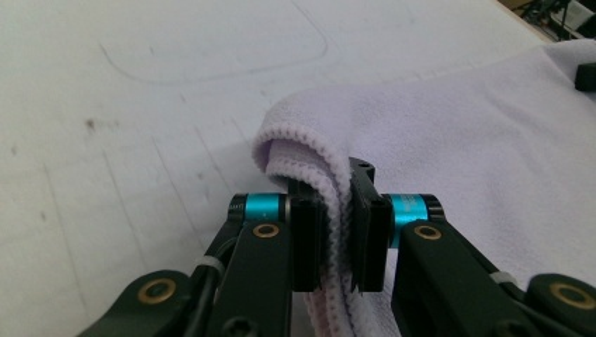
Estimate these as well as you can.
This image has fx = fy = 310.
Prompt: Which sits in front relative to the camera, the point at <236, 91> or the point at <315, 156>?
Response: the point at <315, 156>

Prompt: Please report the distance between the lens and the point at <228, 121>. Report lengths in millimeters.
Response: roughly 154 millimeters

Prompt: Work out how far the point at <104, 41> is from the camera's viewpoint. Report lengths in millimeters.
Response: roughly 161 millimeters

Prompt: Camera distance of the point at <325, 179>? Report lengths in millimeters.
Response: roughly 92 millimeters

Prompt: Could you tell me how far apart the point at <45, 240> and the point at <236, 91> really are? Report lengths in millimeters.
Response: roughly 107 millimeters

